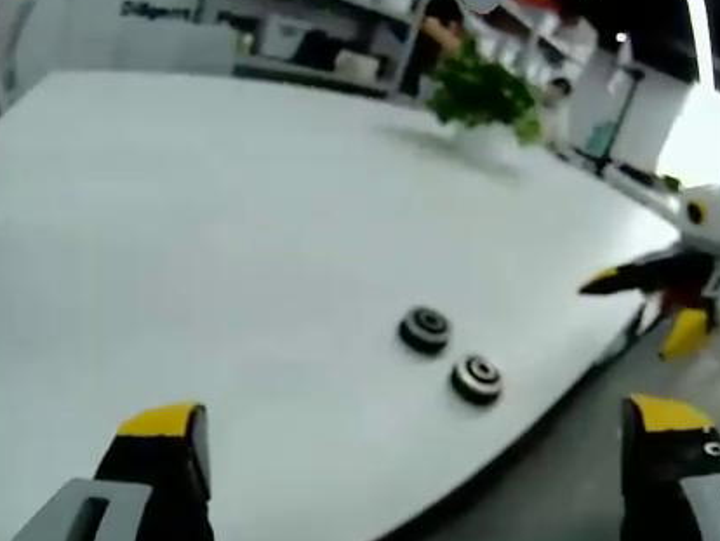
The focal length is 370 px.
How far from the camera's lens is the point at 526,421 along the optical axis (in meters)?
0.254

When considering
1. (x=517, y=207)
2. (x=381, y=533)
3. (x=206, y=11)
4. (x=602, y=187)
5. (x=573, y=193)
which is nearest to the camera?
(x=381, y=533)

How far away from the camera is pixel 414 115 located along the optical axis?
1.301m

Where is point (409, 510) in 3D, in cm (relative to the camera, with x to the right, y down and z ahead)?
(2.4, 14.1, 18.2)

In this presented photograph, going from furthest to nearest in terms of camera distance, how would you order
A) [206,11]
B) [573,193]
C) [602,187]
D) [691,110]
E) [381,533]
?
[691,110] > [206,11] > [602,187] > [573,193] > [381,533]

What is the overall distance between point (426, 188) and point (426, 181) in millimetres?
35

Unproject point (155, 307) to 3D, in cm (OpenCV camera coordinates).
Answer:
(-15.8, 3.1, 25.4)

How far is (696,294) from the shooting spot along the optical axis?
24.9 cm

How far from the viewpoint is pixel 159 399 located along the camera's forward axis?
197 millimetres

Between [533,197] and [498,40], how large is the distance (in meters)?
2.939

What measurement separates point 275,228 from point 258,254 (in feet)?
0.184

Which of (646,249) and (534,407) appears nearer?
(534,407)

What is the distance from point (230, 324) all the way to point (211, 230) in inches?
5.16

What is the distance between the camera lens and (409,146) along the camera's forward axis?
0.849m

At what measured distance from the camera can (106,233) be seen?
0.297m

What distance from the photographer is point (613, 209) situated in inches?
41.58

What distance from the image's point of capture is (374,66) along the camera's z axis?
8.344ft

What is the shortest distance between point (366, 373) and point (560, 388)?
183 millimetres

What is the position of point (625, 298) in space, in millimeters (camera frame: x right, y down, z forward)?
(427, 57, 490)

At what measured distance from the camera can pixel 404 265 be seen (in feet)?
1.317

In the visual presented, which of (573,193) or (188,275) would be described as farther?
(573,193)

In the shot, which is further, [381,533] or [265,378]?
[265,378]

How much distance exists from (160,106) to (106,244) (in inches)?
19.40
